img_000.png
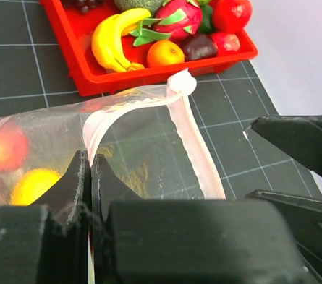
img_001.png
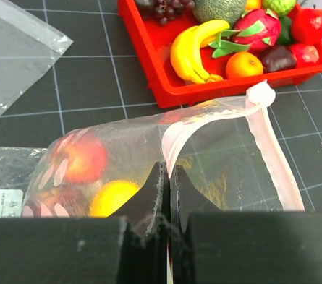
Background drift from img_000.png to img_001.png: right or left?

Right

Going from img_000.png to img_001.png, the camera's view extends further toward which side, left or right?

Left

